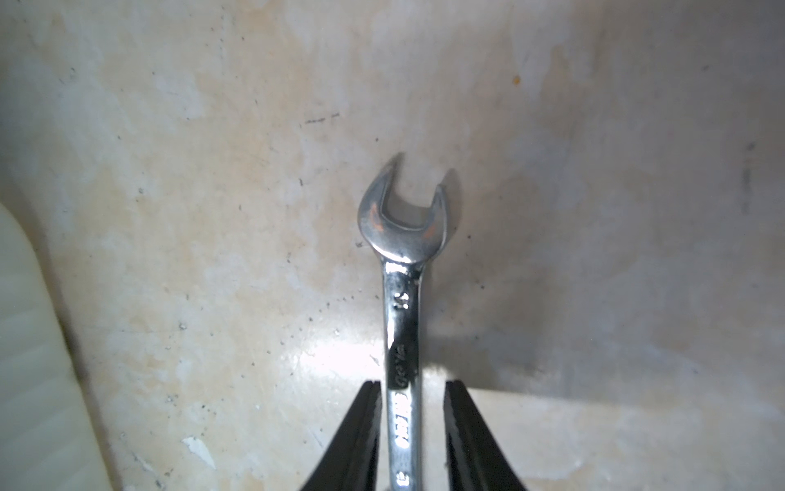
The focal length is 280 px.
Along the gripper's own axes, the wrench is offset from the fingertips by 0.2 centimetres to the right, 4.7 centimetres up and 1.7 centimetres forward.
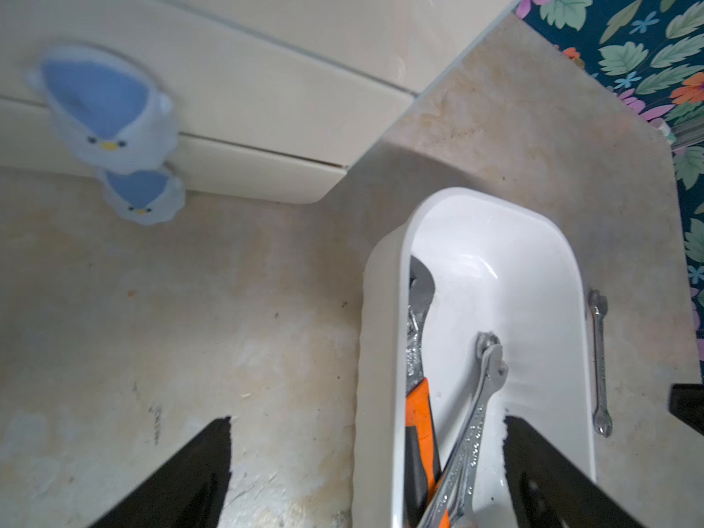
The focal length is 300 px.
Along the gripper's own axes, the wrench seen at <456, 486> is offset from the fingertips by 5.7 centimetres to the right, 13.5 centimetres down and 5.6 centimetres forward.
